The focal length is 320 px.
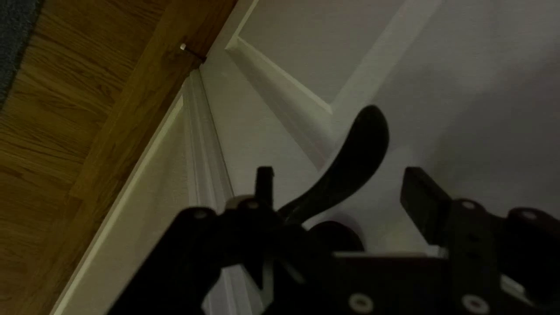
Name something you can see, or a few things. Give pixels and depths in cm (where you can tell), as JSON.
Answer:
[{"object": "thin door stop", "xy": [192, 52], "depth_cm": 98.7}, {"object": "lever", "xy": [358, 152]}]

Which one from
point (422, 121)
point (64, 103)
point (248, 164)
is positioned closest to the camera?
point (422, 121)

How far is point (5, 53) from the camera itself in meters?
0.854

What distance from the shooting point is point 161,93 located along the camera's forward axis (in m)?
1.023

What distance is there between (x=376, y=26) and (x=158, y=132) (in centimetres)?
83.0

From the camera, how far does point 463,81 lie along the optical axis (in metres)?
0.202

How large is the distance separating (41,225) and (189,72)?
739mm

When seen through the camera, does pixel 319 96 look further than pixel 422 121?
Yes

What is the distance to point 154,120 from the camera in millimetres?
1055

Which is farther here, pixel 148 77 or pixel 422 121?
pixel 148 77

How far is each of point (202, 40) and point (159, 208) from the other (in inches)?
22.81

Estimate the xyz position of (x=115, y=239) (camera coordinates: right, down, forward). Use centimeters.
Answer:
(-45.3, 22.2, 87.6)

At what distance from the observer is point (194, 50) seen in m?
0.994

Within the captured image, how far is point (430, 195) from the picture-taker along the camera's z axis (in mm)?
135

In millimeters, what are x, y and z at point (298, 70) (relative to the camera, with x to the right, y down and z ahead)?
(21, -109, 396)

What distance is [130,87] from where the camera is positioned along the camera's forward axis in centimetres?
98.8

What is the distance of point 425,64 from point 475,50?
3.5 centimetres

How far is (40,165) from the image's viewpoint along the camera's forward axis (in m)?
1.013
